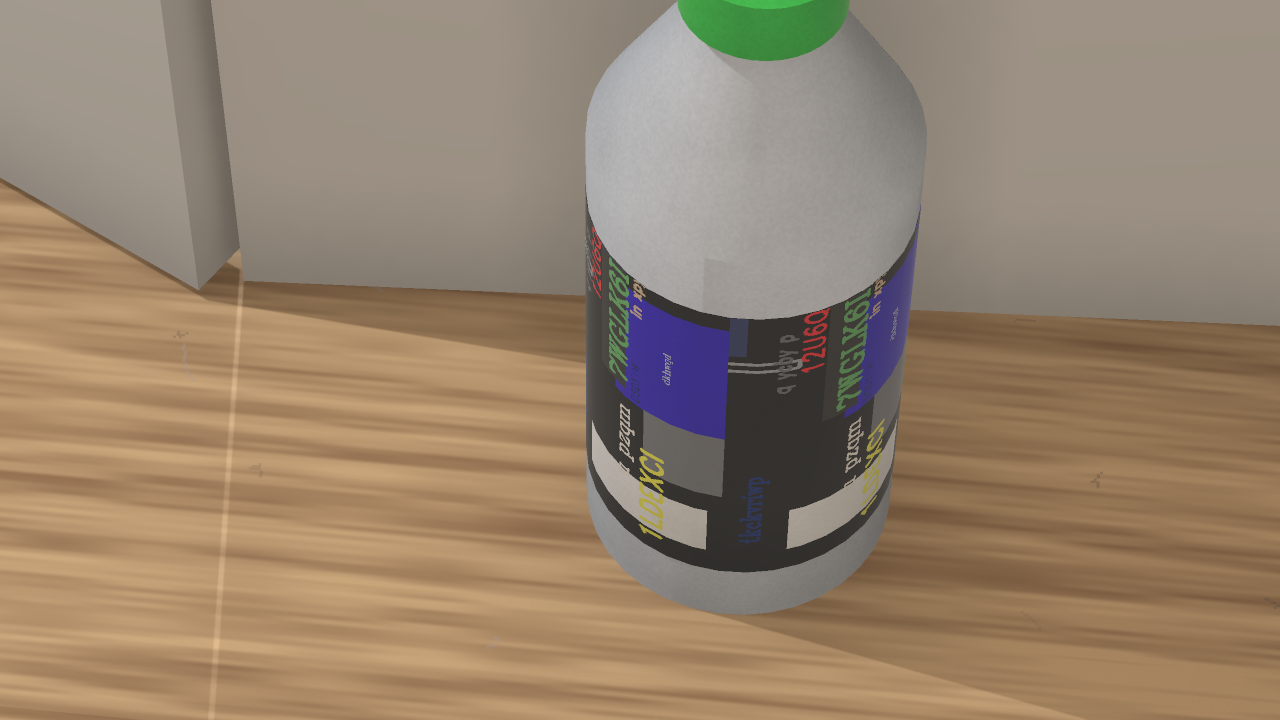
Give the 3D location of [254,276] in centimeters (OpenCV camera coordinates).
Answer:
(-8.1, -1.8, 80.5)

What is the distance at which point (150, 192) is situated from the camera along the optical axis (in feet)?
2.57

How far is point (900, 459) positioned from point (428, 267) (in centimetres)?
10.7

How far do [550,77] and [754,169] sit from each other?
0.10 metres

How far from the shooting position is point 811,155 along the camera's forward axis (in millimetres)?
662

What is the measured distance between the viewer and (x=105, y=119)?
775 millimetres

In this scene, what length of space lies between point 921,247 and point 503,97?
95 millimetres

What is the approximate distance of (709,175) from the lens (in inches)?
26.12

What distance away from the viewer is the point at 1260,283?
0.79 meters

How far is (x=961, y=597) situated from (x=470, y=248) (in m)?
0.13

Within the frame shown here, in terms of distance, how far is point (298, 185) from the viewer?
2.561 feet

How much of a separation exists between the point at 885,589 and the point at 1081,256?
0.08 metres

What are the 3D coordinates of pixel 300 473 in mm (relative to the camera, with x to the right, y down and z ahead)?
(-69, 23, 776)

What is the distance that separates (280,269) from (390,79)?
0.07 meters

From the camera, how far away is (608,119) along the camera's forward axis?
0.68m

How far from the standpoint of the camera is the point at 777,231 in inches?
26.23

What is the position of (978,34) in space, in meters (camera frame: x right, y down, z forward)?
(0.065, -0.063, 0.735)

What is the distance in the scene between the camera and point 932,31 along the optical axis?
28.93 inches
